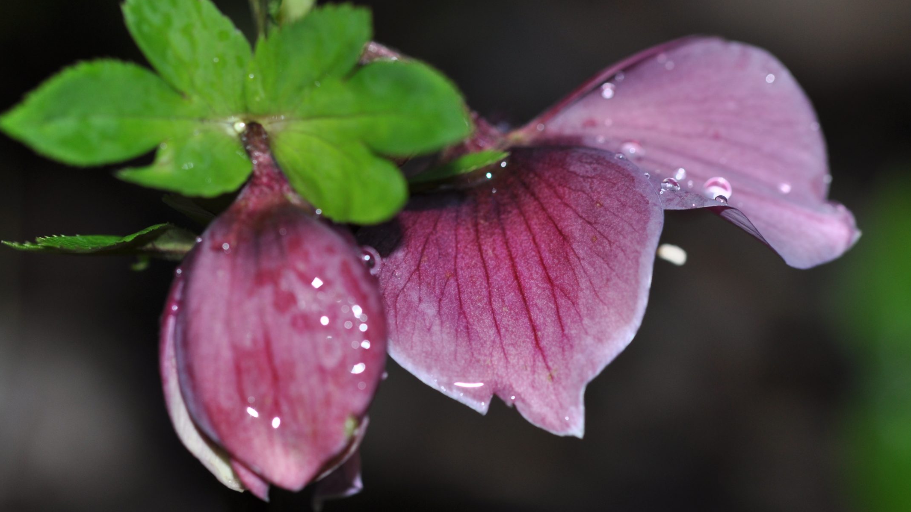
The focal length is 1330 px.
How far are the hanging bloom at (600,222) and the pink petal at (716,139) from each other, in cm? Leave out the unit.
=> 3.1
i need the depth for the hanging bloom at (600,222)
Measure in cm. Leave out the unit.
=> 12.8
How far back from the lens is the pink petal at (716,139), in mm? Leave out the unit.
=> 152
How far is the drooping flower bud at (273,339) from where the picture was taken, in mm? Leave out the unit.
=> 114
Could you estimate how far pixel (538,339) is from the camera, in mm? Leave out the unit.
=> 129
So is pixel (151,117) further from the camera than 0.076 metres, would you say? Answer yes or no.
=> Yes
